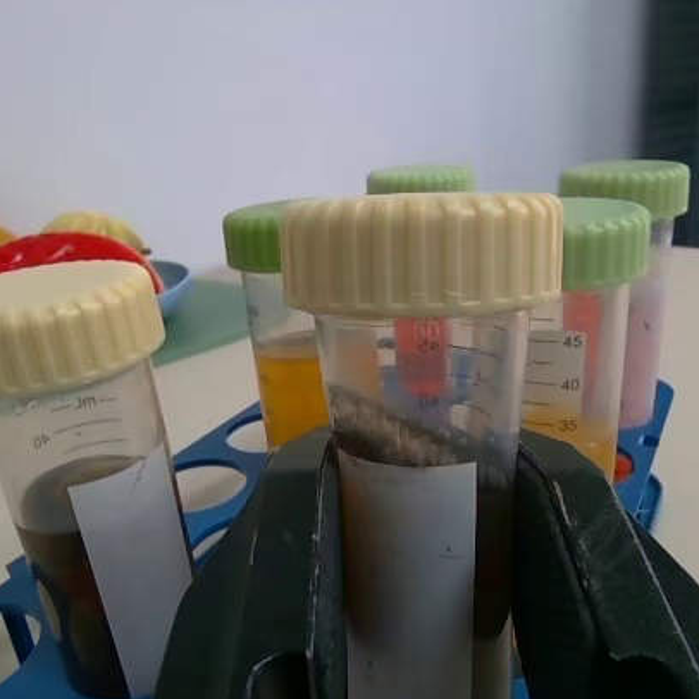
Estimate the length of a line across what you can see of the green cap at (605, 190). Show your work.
Real size ≈ 3.1 cm
Edge pixels: (560, 190), (687, 190)
Size in pixels = 687 - 560 = 127 px
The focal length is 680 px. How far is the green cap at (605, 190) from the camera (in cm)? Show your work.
Depth = focal length * real size / size in pixels = 680 * 3.1 / 127 = 16.6 cm
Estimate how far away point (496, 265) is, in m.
0.07
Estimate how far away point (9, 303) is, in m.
0.10
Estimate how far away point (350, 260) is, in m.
0.07
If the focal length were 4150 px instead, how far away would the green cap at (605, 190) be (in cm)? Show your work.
Depth = focal length * real size / size in pixels = 4150 * 3.1 / 127 = 101.3 cm
